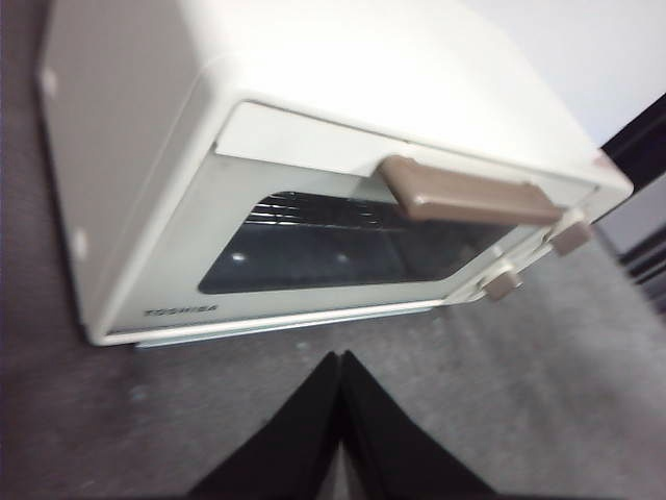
left or right from the jaws to the handle:
right
the handle forward separation from the jaw tips along the gripper's axis (cm):
8.8
